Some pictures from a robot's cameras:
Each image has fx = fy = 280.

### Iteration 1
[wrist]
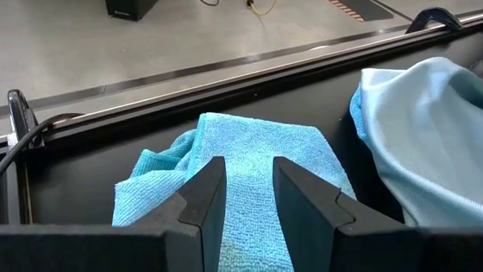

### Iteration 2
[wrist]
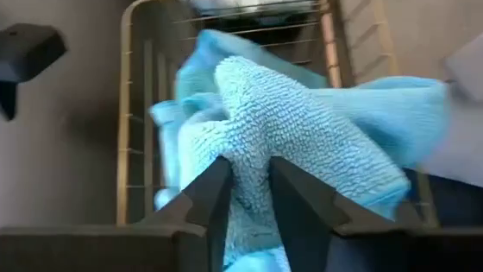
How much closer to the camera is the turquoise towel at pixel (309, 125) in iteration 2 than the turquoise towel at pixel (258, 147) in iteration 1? 0.114 m.
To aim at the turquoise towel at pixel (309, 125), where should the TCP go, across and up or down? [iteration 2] 0.024 m right and 0.014 m up.
